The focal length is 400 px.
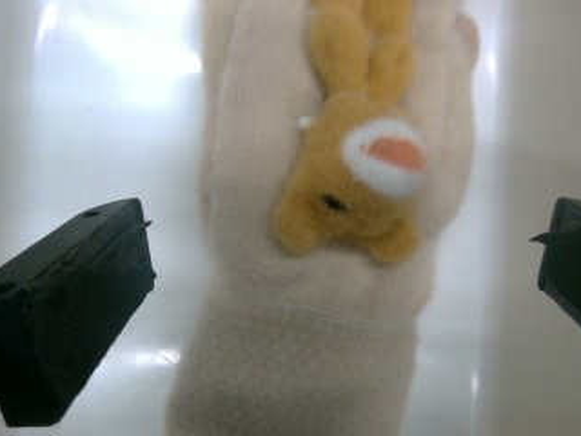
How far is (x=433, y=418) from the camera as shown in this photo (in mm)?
162

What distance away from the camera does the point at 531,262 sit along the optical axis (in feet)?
0.549

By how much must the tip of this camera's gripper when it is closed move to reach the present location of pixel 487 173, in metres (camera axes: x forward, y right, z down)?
(0.054, 0.067, -0.021)

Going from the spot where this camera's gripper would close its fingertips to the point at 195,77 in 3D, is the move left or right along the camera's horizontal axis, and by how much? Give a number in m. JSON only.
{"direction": "left", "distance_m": 0.052}

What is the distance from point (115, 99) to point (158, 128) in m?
0.018

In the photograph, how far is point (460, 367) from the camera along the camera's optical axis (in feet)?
0.536

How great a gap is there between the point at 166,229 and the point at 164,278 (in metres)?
0.018

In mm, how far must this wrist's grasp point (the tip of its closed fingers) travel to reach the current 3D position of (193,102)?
78

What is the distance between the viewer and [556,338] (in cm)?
16.9

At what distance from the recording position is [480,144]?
0.537 ft

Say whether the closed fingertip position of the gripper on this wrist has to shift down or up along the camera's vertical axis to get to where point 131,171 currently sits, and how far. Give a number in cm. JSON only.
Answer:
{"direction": "up", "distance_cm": 1.9}

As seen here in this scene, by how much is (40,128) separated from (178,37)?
57mm

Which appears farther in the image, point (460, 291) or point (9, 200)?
point (460, 291)

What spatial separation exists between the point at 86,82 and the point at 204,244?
0.228 feet

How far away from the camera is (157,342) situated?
14.6 centimetres

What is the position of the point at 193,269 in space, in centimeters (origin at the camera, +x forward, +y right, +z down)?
(14.8, -3.5, 1.9)

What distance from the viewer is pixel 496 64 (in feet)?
0.543

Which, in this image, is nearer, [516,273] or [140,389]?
[140,389]

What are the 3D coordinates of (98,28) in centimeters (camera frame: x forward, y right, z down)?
(14.3, -6.7, -6.7)

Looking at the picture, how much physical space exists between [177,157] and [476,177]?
0.400 ft

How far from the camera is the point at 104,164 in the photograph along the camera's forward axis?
143 millimetres

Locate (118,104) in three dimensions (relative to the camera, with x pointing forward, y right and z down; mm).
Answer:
(144, -60, -40)

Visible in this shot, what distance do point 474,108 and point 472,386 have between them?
12.0 centimetres

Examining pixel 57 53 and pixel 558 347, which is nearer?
pixel 57 53

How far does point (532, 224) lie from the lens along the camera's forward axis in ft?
0.551
